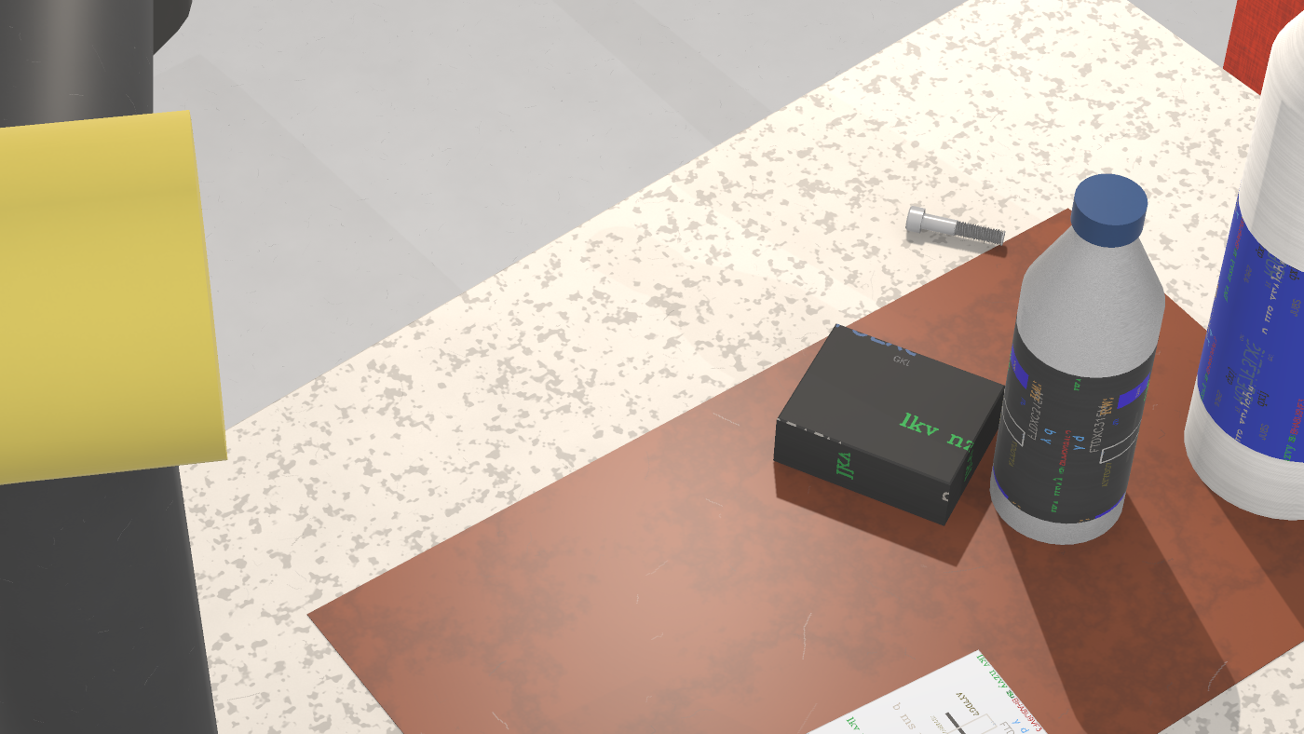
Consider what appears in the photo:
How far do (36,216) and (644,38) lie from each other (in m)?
1.849

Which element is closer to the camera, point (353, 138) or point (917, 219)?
point (917, 219)

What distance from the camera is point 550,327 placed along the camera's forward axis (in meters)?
1.485

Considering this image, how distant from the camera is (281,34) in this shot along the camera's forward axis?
8.404 ft

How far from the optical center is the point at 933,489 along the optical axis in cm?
139.3

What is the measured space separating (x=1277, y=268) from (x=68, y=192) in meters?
0.695

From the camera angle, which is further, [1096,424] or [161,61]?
[161,61]

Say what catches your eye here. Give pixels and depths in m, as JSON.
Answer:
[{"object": "bottle", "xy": [1079, 371], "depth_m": 1.318}]

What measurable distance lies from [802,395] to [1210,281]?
230 mm

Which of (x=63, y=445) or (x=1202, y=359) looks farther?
(x=1202, y=359)

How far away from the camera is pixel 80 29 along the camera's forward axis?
82.1cm

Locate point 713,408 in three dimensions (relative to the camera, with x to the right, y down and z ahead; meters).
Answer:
(0.029, 0.019, 1.452)

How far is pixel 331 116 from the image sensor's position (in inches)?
98.34

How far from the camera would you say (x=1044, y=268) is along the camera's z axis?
131.3cm

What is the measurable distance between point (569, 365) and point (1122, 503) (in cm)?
26.5

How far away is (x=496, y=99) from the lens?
8.255 feet

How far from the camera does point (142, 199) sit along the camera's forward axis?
743 mm

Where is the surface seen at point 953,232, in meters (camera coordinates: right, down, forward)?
(0.146, -0.065, 1.523)
